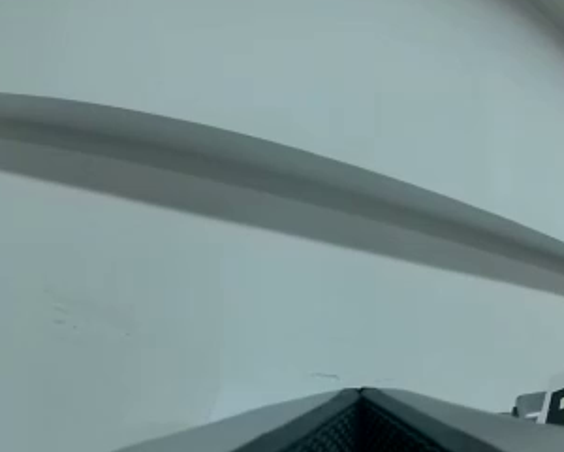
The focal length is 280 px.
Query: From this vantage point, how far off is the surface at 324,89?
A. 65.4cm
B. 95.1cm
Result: A.
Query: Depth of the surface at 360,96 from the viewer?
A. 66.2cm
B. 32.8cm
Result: A.
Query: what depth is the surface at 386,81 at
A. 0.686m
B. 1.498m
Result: A.
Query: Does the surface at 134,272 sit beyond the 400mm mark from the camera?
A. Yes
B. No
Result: A.
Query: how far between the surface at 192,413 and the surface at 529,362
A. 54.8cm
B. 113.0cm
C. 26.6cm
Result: B.
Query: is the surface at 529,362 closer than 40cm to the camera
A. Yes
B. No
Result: B.
